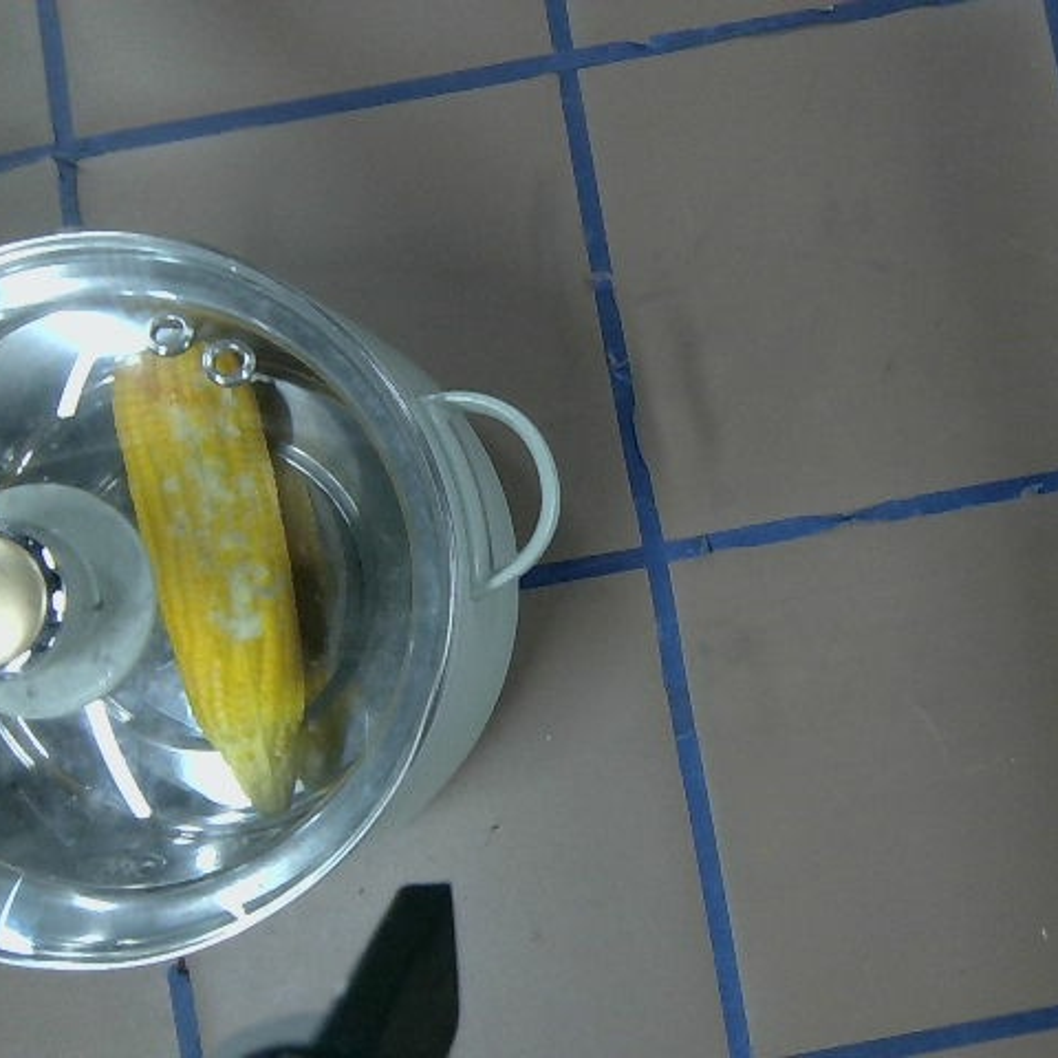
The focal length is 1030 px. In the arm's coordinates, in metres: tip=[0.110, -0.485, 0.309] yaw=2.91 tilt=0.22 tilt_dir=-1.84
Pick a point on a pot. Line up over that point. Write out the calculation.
Pot: at (128, 849)
Spot straight below the gripper: (709, 726)
Gap right in the picture ≈ -0.216 m
Gap up in the picture ≈ -0.033 m
Picture right, in the arm's axes = (cos(yaw), sin(yaw)) = (cos(2.91), sin(2.91)) = (-0.973, 0.230)
Picture up, in the arm's axes = (-sin(yaw), cos(yaw)) = (-0.230, -0.973)
Move = gap right · picture right + gap up · picture up = -0.216 · (-0.973, 0.230) + (-0.033) · (-0.230, -0.973) = (0.218, -0.018) m
New position = tip + move = (0.110, -0.485) + (0.218, -0.018) = (0.328, -0.503) m
Length of the move = √(0.218² + (-0.018)²) = 0.219 m
Lined up before moving (within 0.02 m)? 0.219 ≥ 0.02, so no
